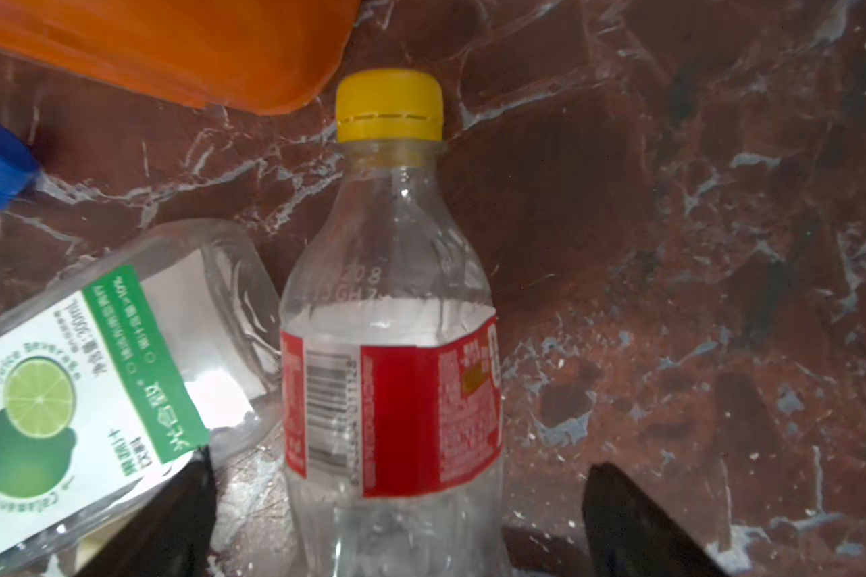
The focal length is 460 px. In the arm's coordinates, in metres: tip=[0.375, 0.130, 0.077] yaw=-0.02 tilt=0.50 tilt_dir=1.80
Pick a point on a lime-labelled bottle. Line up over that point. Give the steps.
Lime-labelled bottle: pixel (42, 426)
Going straight down, the gripper lands at: (391, 472)
Gap right in the picture ≈ -0.104 m
Gap up in the picture ≈ -0.004 m
Picture right, in the arm's axes = (cos(yaw), sin(yaw)) = (cos(-0.02), sin(-0.02)) = (1.000, -0.020)
Picture up, in the arm's axes = (-sin(yaw), cos(yaw)) = (0.020, 1.000)
Move = gap right * picture right + gap up * picture up = -0.104 * (1.000, -0.020) + (-0.004) * (0.020, 1.000) = (-0.104, -0.002) m
Target = tip + move = (0.375, 0.130) + (-0.104, -0.002) = (0.271, 0.128) m
Length of the move = sqrt((-0.104)^2 + (-0.002)^2) = 0.104 m
Lined up already (within 0.02 m)? 0.104 >= 0.02, so no
